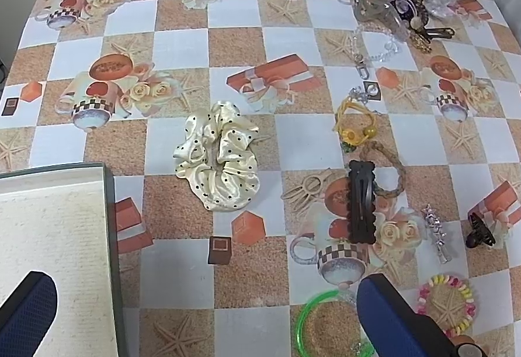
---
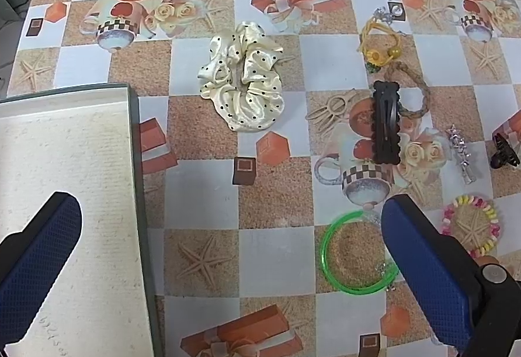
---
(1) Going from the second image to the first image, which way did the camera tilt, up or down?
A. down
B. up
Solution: B. up
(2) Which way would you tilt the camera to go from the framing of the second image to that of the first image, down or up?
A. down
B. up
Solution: B. up
